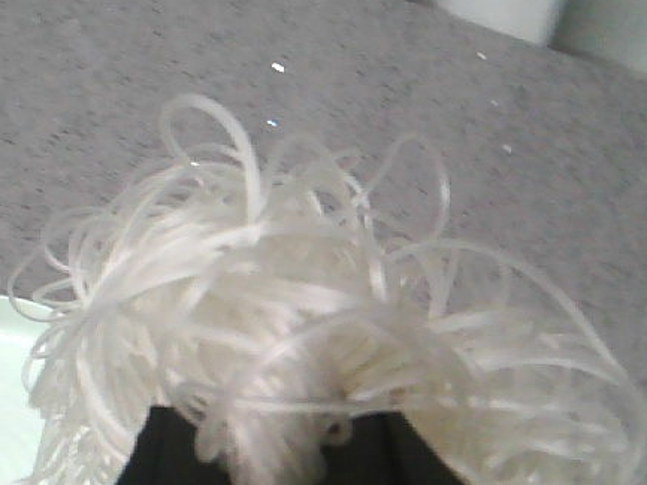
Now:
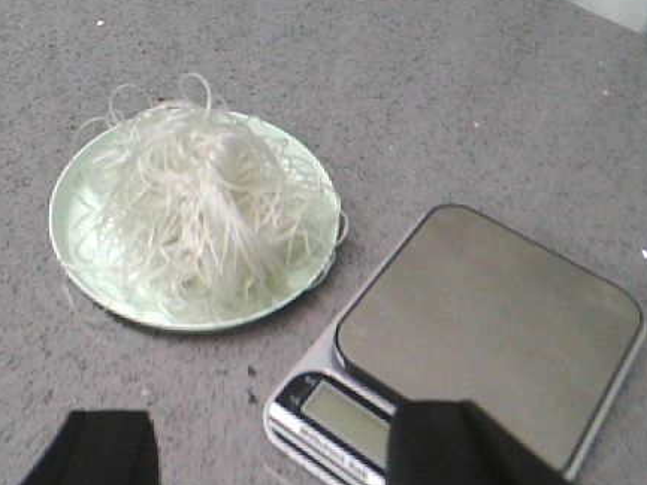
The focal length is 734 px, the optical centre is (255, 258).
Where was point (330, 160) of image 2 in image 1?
hidden
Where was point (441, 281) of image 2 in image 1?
out of view
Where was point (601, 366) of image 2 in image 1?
out of view
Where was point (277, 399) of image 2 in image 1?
out of view
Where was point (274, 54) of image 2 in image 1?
[47, 168]
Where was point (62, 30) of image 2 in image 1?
out of view
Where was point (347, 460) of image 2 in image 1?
out of view
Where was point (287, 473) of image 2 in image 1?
out of view
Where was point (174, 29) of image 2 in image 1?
out of view
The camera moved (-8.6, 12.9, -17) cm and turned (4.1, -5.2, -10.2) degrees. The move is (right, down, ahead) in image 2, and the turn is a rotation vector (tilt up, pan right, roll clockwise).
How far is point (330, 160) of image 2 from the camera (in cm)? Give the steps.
Match in image 1: hidden, so can't triangulate
Depth: about 53.1 cm
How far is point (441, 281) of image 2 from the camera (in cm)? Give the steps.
Match in image 1: out of view, so can't triangulate
Depth: about 42.6 cm
